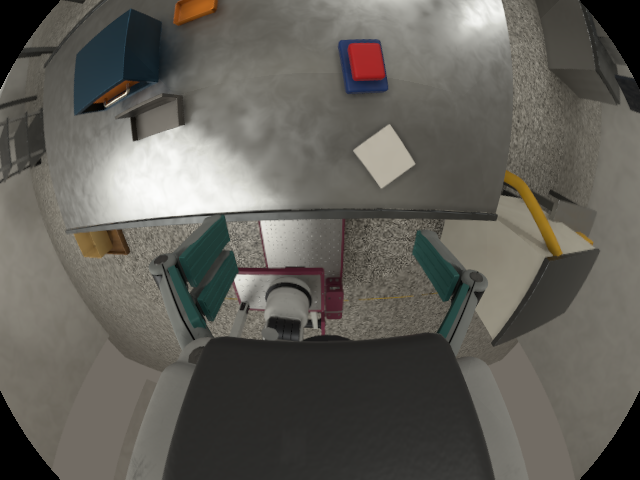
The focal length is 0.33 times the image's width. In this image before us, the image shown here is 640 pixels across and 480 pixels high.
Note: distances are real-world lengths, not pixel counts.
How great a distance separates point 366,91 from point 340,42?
0.450 feet

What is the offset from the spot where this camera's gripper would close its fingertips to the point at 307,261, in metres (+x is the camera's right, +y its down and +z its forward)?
(-0.086, 0.142, 1.285)

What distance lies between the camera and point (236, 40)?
0.34 meters

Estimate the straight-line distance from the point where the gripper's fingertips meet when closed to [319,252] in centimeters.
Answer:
125.2

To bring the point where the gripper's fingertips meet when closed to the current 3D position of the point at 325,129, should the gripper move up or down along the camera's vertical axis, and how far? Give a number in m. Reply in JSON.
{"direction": "up", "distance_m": 0.273}

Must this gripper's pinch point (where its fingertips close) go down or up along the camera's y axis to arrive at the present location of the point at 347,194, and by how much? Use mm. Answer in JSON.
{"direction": "up", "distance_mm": 124}

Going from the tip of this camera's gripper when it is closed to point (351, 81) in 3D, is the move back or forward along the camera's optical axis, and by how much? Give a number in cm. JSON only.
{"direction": "forward", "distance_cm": 24.8}

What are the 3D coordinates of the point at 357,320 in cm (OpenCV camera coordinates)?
(39.2, 84.3, 209.9)

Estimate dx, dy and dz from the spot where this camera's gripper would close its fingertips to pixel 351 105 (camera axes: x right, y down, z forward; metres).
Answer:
(0.074, -0.329, 0.310)

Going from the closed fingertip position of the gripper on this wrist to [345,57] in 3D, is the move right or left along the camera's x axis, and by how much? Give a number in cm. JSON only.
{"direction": "right", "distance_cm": 5.5}

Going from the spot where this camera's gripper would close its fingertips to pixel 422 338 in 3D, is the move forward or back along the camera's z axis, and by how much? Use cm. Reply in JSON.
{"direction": "back", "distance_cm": 11.1}

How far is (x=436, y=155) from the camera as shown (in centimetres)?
49.8

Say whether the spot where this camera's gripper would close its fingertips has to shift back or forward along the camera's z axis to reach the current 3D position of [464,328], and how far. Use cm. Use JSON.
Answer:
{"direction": "back", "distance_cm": 6.8}

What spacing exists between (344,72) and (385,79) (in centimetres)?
9.5

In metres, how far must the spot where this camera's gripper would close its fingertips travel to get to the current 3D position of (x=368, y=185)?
0.46

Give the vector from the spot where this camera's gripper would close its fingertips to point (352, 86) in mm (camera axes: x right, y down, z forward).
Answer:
(71, -346, 254)

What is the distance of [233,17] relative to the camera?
29.8cm

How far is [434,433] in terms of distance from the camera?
0.01 meters

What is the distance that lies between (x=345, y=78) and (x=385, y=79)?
0.09 metres

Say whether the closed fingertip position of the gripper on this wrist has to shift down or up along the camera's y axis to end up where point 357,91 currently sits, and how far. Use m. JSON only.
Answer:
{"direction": "up", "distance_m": 0.338}
